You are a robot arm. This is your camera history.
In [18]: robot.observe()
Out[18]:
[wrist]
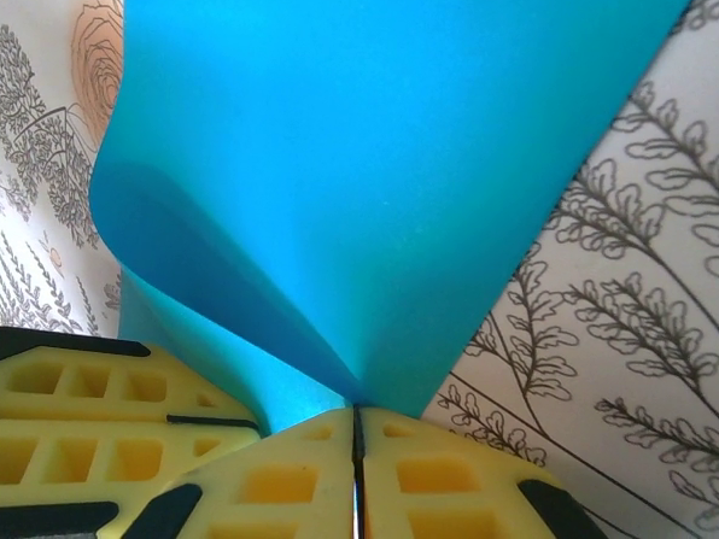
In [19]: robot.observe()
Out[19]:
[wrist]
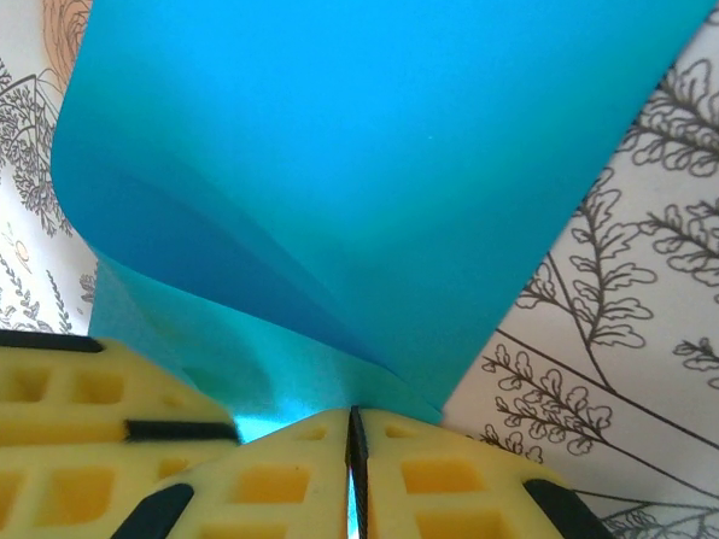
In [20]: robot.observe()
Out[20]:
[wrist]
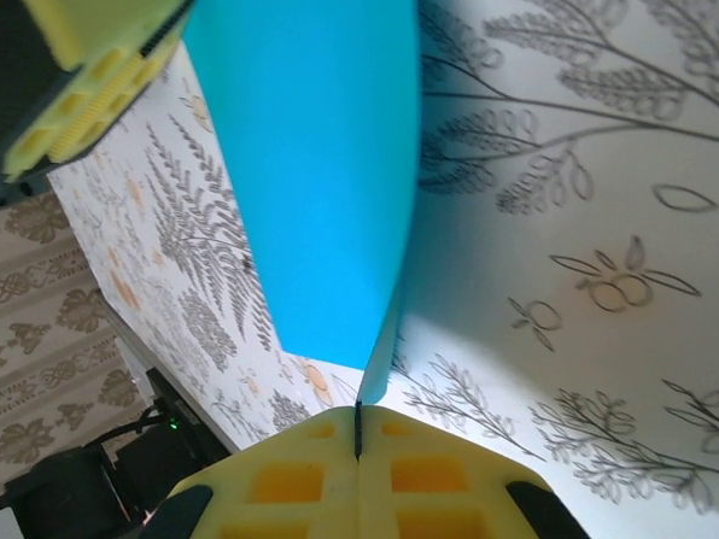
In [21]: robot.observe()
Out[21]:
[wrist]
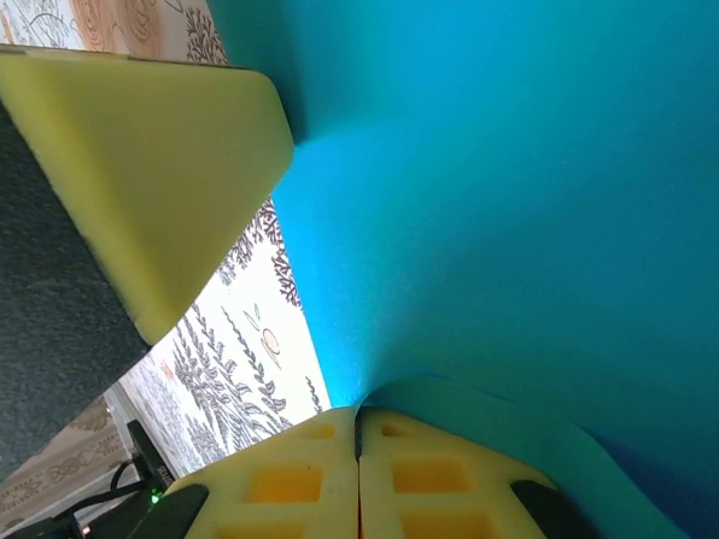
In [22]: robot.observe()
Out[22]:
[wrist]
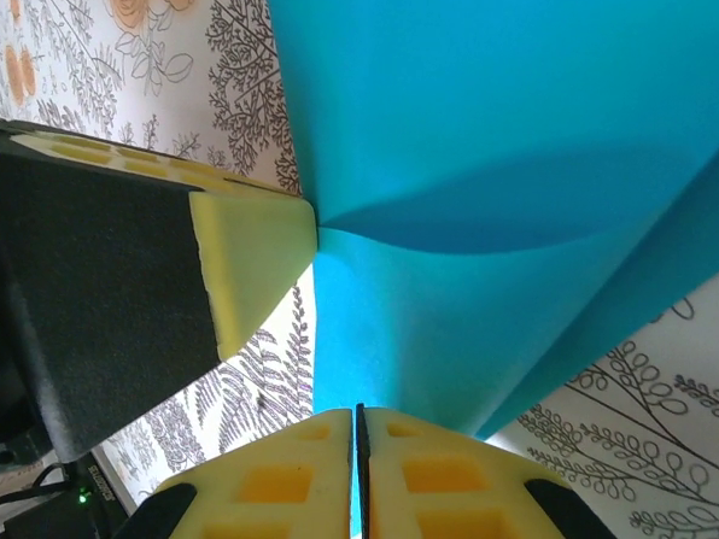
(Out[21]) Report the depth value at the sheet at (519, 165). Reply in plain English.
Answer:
It's about 0.051 m away.
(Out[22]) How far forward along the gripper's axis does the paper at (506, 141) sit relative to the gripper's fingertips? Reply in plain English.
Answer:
About 0.008 m.
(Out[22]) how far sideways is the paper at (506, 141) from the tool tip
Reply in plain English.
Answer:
Something like 0.024 m to the right.
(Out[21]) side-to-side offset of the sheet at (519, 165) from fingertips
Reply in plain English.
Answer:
I'd say 0.017 m to the right.
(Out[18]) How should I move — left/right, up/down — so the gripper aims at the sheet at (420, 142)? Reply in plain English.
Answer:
That's 0.008 m to the right and 0.057 m up.
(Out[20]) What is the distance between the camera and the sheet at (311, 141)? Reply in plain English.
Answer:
It's about 0.100 m away.
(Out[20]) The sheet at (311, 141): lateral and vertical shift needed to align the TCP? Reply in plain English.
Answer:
Move 0.010 m to the left and 0.050 m up.
